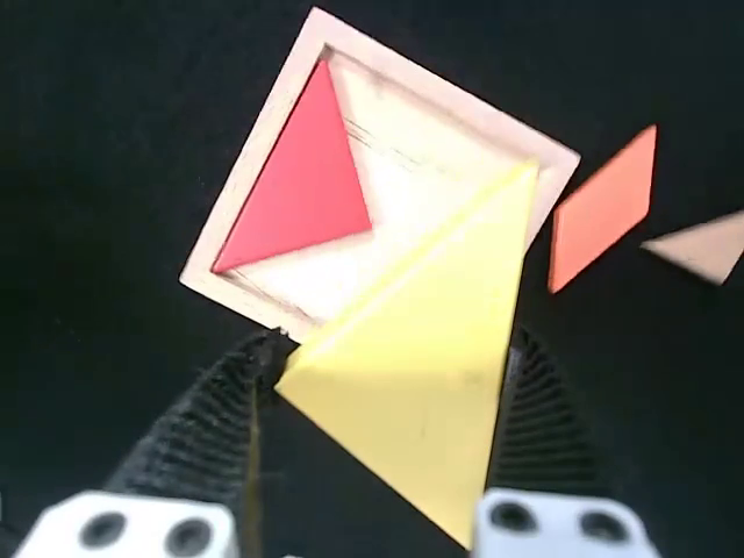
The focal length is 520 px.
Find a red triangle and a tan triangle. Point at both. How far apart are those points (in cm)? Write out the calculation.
Red triangle: pixel (298, 186), depth ≈ 21.7 cm
Tan triangle: pixel (702, 245), depth ≈ 21.7 cm
Difference in the image plane ≈ 16.9 cm
Depth difference = 21.7 - 21.7 = 0.0 cm
Total distance = √(difference in the image plane² + depth difference²) = √(16.9² + 0.0²) = 16.9 cm
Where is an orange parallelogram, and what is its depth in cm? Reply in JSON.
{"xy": [601, 208], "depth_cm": 21.3}
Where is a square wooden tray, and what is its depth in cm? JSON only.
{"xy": [407, 174], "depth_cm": 21.8}
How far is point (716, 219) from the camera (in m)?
0.223
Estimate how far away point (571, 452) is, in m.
0.089
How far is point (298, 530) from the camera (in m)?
0.245
